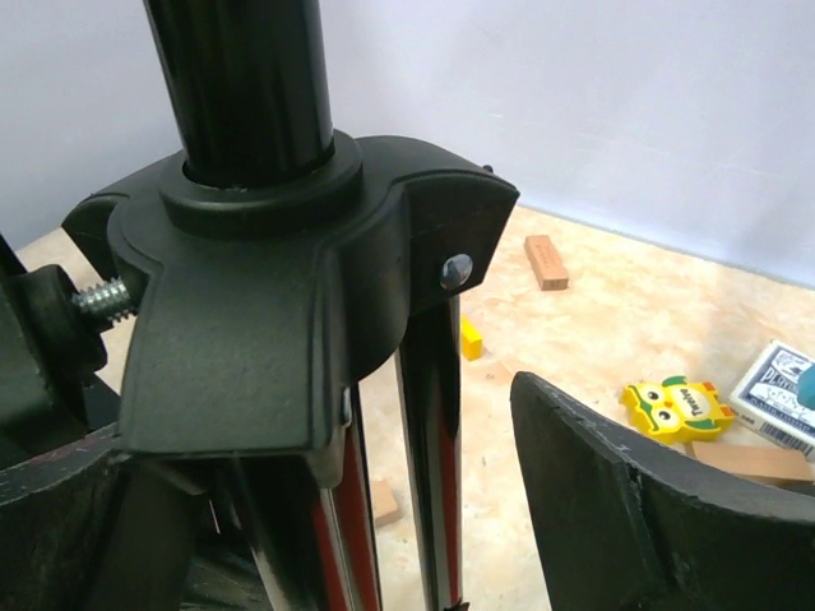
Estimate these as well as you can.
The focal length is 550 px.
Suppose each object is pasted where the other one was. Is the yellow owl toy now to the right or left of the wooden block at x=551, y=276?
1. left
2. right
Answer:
1.
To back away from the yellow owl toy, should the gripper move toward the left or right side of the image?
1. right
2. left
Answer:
2.
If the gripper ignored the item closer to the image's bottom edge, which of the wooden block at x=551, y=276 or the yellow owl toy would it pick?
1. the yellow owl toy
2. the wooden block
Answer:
2.
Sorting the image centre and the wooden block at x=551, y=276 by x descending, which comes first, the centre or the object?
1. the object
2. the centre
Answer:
1.
